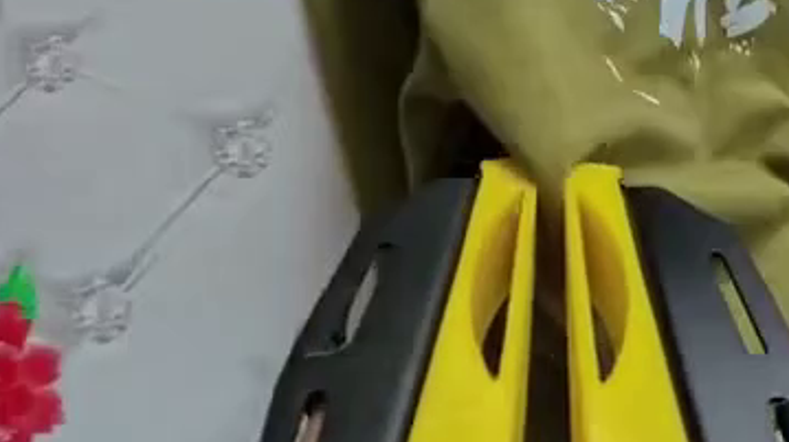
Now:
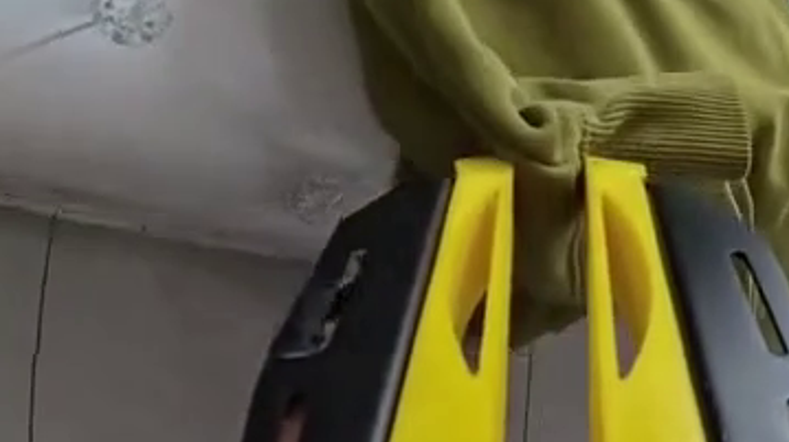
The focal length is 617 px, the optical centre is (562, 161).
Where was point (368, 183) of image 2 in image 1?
out of view
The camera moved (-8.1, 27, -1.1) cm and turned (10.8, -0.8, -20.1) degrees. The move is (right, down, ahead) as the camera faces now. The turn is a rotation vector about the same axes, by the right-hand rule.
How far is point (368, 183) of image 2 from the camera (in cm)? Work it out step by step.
In image 1: out of view, so can't triangulate
Depth ≈ 31.1 cm
